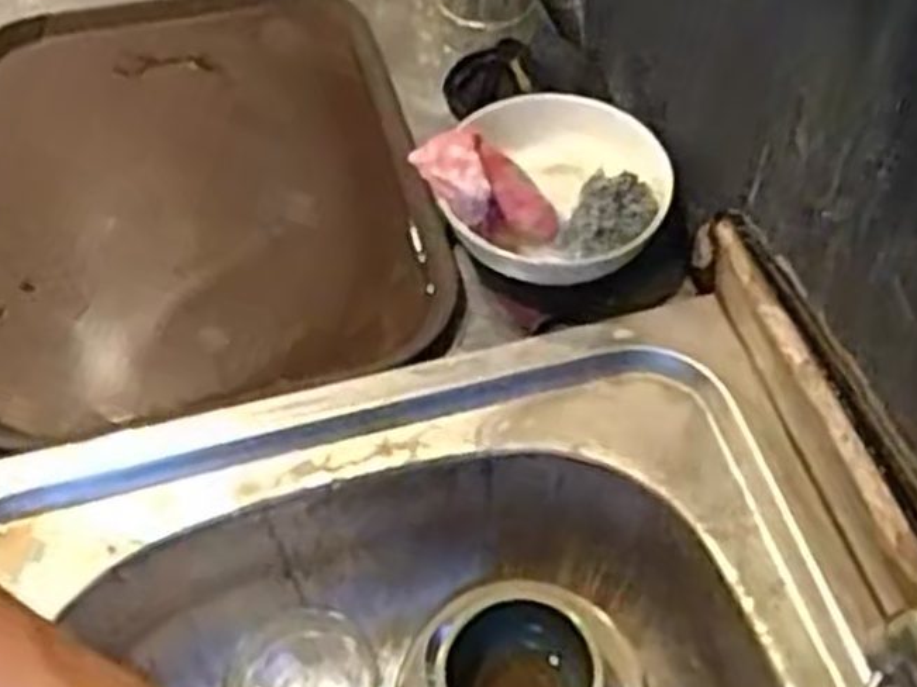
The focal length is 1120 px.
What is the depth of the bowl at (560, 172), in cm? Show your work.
Endpoints: (438, 199), (672, 198)
True span ≈ 15.1 cm
Span in pixels = √((672 − 438)² + (199 − 198)²) = 234 px
Distance from the camera = focal length × true span / span in pixels = 1120 × 15.1 / 234 = 72.3 cm
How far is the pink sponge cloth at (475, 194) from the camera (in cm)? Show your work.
Endpoints: (433, 137), (543, 246)
True span ≈ 9.8 cm
Span in pixels = √((543 − 433)² + (246 − 137)²) = 155 px
Distance from the camera = focal length × true span / span in pixels = 1120 × 9.8 / 155 = 70.8 cm
